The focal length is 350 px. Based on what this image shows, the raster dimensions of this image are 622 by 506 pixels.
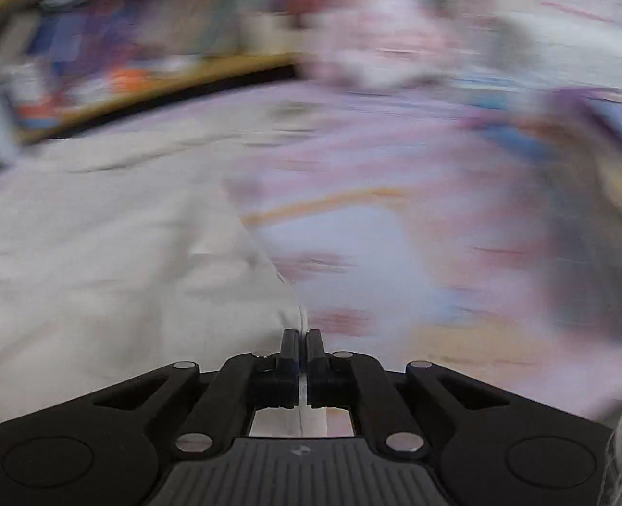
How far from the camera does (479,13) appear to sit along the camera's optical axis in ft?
1.59

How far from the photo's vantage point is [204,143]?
374mm

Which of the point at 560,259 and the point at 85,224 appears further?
the point at 85,224

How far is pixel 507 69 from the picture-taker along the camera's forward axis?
0.42 meters

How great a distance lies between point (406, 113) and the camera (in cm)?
38.3

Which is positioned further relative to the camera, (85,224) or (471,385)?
(85,224)

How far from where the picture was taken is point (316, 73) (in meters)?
0.48

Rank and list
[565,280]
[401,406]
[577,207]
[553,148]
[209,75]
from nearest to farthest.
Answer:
[401,406] < [565,280] < [577,207] < [553,148] < [209,75]

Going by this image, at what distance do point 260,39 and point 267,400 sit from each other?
0.60 meters

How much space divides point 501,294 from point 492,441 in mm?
193

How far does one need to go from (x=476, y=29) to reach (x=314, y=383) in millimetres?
546

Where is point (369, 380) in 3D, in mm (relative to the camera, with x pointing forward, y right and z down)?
(82, 14, 30)

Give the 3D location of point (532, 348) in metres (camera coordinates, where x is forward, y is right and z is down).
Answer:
(0.191, 0.141, 0.060)

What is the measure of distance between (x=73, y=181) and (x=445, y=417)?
456mm

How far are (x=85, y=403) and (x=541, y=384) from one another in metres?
0.22

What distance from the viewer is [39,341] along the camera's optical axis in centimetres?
22.0

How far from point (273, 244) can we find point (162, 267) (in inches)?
3.32

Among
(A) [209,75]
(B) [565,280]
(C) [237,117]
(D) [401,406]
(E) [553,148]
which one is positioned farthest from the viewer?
(A) [209,75]

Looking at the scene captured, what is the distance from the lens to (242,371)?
86 millimetres

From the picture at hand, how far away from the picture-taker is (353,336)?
213mm

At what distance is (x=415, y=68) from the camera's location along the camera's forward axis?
0.47 meters

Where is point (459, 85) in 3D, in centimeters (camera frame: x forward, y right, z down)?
(43.4, 20.8, -23.3)
